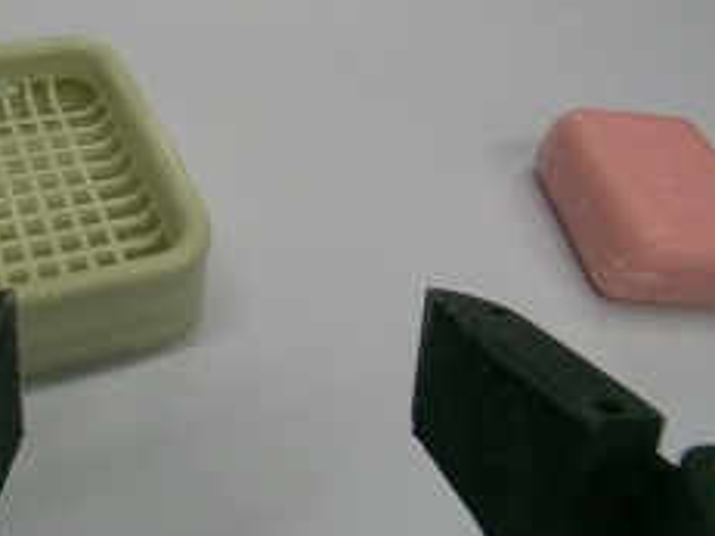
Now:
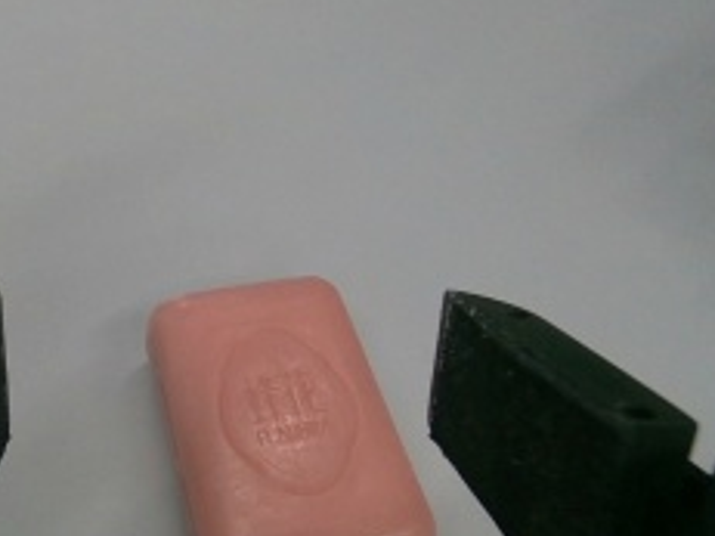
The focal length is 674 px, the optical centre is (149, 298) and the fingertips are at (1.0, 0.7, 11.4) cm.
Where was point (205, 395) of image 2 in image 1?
[614, 159]
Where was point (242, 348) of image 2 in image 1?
[635, 142]
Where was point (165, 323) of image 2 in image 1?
[573, 121]
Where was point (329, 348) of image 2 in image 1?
[698, 154]
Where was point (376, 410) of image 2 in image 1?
out of view
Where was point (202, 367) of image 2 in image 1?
[608, 146]
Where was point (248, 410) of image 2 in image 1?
[648, 173]
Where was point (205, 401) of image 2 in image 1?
[614, 163]
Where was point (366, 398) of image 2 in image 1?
out of view
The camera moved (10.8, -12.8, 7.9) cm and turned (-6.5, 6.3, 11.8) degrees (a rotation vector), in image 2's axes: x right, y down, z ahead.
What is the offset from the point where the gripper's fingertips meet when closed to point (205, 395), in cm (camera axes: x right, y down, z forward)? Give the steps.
Same point in image 1: (614, 159)
Lens distortion: small
Without the rotation = (614, 159) rotated by (6.5, -6.3, -11.8) degrees = (483, 6)
Parallax in y = 6 - 395 = -389 px
Pixels from centre = 6 - 298 = -292 px
Depth = (focal length · move down - pixels from centre · move ahead) / parallax = (674 · (-12.8) - (-292) · 7.9) / (-389) = (-8627.2 - (-2306.8)) / (-389) = -6320.4 / (-389) = 16.2 cm
Right of the camera = (x - centre x) · depth / focal length = (205 - 149) · 16.2 / 674 = 1.3 cm
Down from the camera = (y - centre y) · depth / focal length = (395 - 298) · 16.2 / 674 = 2.3 cm
From the fingertips = (right, down, depth) - fingertips = (1.3, 2.3, 16.2) - (1.0, 0.7, 11.4) = (0.3, 1.6, 4.8) cm
Between the fingers? no
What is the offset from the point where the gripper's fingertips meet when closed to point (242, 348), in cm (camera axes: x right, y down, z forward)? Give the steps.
Same point in image 1: (635, 142)
Lens distortion: small
Without the rotation = (635, 142) rotated by (6.5, -6.3, -11.8) degrees = (500, -15)
Parallax in y = -15 - 348 = -363 px
Pixels from centre = -15 - 298 = -313 px
Depth = (focal length · move down - pixels from centre · move ahead) / parallax = (674 · (-12.8) - (-313) · 7.9) / (-363) = (-8627.2 - (-2472.7)) / (-363) = -6154.5 / (-363) = 17.0 cm
Right of the camera = (x - centre x) · depth / focal length = (242 - 149) · 17.0 / 674 = 2.3 cm
Down from the camera = (y - centre y) · depth / focal length = (348 - 298) · 17.0 / 674 = 1.3 cm
From the fingertips = (right, down, depth) - fingertips = (2.3, 1.3, 17.0) - (1.0, 0.7, 11.4) = (1.3, 0.6, 5.6) cm
Between the fingers? no
